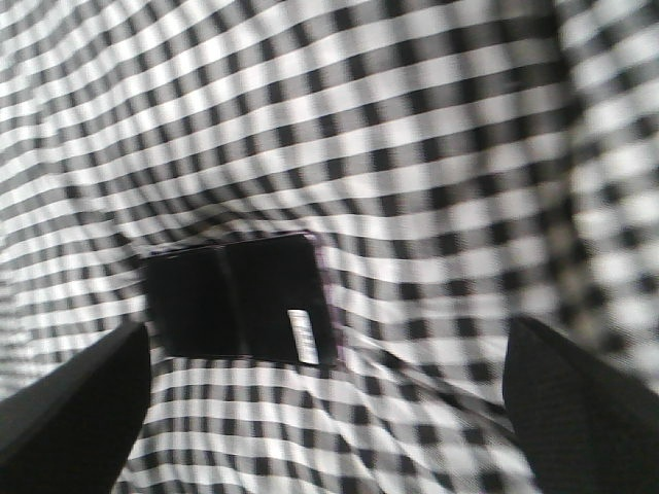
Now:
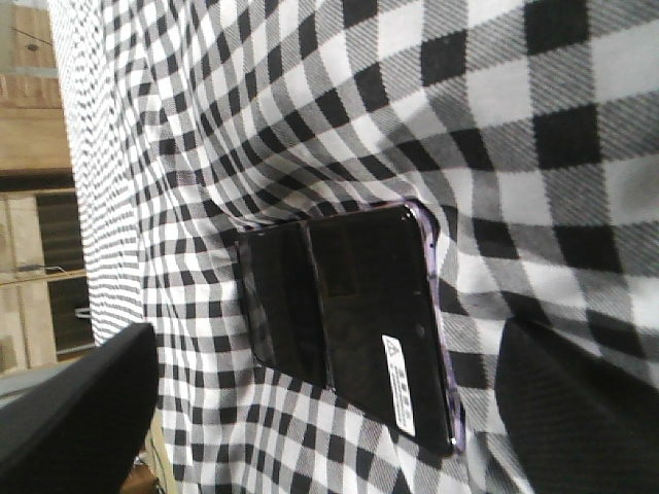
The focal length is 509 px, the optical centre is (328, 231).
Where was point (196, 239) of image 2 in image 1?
[106, 265]
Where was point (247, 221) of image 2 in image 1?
[159, 248]
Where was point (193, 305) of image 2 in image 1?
[102, 320]
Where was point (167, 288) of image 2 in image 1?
[68, 310]
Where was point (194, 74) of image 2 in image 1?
[119, 143]
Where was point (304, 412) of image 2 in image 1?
[221, 379]
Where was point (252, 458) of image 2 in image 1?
[175, 426]
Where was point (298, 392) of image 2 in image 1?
[212, 368]
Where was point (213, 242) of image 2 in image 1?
[123, 266]
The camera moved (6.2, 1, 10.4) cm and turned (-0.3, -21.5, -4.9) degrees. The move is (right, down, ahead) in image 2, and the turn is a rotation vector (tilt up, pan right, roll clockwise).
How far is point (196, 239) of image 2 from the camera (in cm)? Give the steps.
Match in image 1: (106, 265)
Lens distortion: small
Corrected for the turn = (106, 265) rotated by (0.3, 21.5, 4.9) degrees = (308, 250)
Shift in x = 308 - 196 = 112 px
Pixels from centre = 308 - 328 = -20 px
Depth = (focal length * move right - pixels from centre * move ahead) / shift = (509 * 6.2 - (-20) * 10.4) / 112 = (3155.8 - (-208)) / 112 = 3363.8 / 112 = 30.0 cm
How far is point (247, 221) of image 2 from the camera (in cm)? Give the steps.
Match in image 1: (159, 248)
Lens distortion: small
Corrected for the turn = (159, 248) rotated by (0.3, 21.5, 4.9) degrees = (355, 239)
Shift in x = 355 - 247 = 108 px
Pixels from centre = 355 - 328 = 27 px
Depth = (focal length * move right - pixels from centre * move ahead) / shift = (509 * 6.2 - 27 * 10.4) / 108 = (3155.8 - 280.8) / 108 = 2875 / 108 = 26.6 cm
